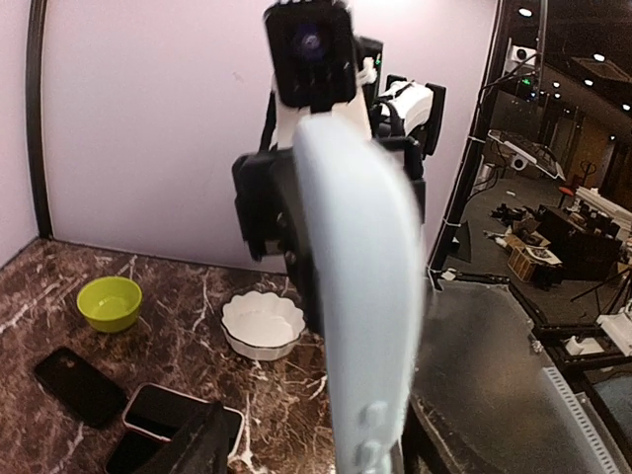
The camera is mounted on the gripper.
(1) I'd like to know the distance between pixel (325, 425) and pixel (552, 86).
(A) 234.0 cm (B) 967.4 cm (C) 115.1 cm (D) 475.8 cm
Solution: D
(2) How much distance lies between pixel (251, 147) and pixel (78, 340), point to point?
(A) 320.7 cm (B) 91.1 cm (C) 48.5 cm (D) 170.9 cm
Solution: C
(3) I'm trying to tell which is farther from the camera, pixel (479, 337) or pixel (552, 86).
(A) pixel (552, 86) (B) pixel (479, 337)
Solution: A
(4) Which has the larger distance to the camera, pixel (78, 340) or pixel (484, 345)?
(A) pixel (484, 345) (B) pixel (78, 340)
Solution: A
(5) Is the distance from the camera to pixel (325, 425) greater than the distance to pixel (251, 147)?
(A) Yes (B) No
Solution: B
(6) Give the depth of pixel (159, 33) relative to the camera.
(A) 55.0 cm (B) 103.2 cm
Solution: A
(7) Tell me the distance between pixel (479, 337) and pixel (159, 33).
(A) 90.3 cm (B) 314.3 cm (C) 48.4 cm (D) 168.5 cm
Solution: A
